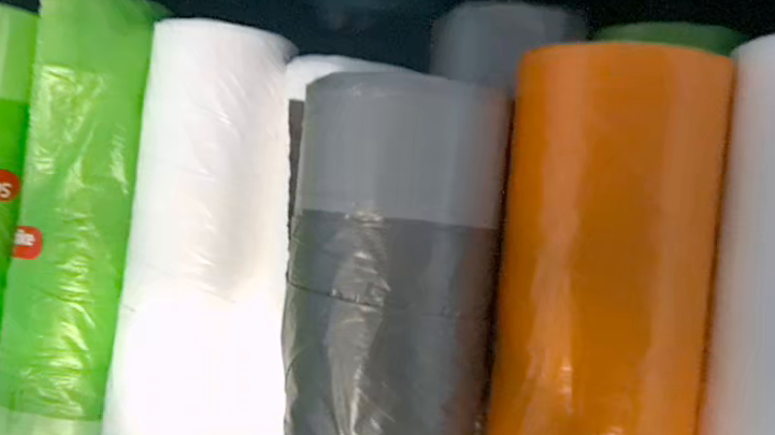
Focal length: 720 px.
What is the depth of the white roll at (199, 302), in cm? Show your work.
Physical size: about 3.7 cm
Edge pixels: (123, 293), (249, 309)
Size in pixels = sqrt((249 - 123)^2 + (309 - 293)^2) = 127 px
Depth = focal length * physical size / size in pixels = 720 * 3.7 / 127 = 21.0 cm
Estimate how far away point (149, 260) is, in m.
0.21
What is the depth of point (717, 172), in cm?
14.6
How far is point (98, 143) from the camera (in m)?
0.21
